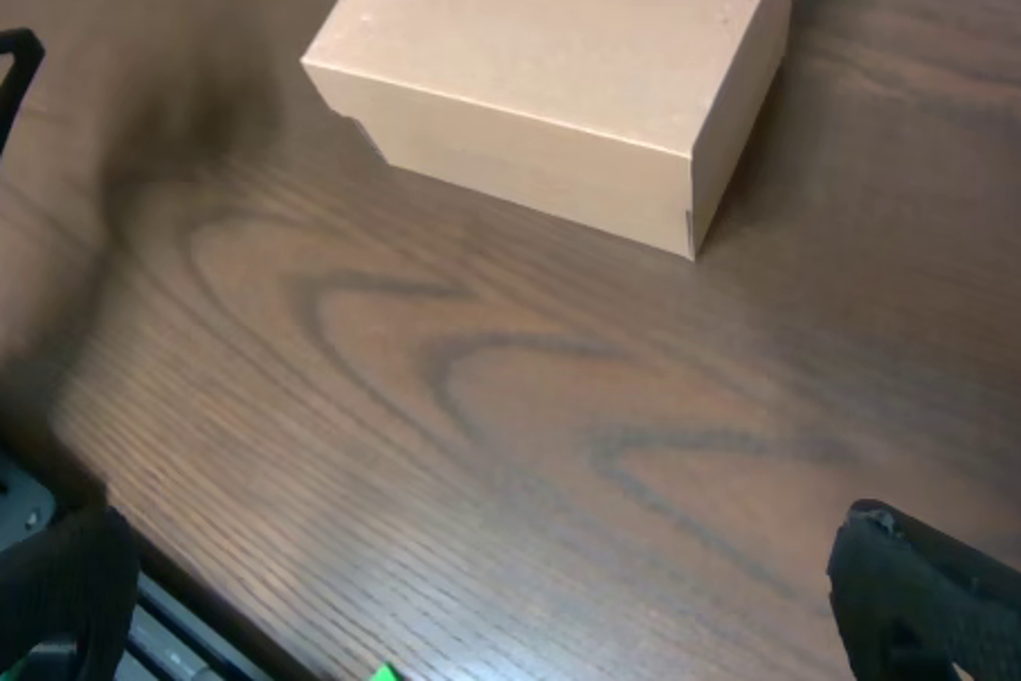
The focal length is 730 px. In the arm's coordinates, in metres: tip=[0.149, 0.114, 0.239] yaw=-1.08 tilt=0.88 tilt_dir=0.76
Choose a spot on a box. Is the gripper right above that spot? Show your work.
Box: at (547, 50)
Going straight down, the gripper lands at: (652, 600)
Offset right in the image ≈ -0.015 m
Offset up in the image ≈ 0.213 m
Image right, in the arm's axes = (cos(yaw), sin(yaw)) = (cos(-1.08), sin(-1.08)) = (0.471, -0.882)
Image up, in the arm's axes = (-sin(yaw), cos(yaw)) = (0.882, 0.471)
Move = offset right × image right + offset up × image up = -0.015 × (0.471, -0.882) + 0.213 × (0.882, 0.471) = (0.181, 0.114) m
New position = tip + move = (0.149, 0.114) + (0.181, 0.114) = (0.330, 0.228) m
Length of the move = √(0.181² + 0.114²) = 0.214 m
Lined up (within 0.02 m)? 0.214 ≥ 0.02, so no
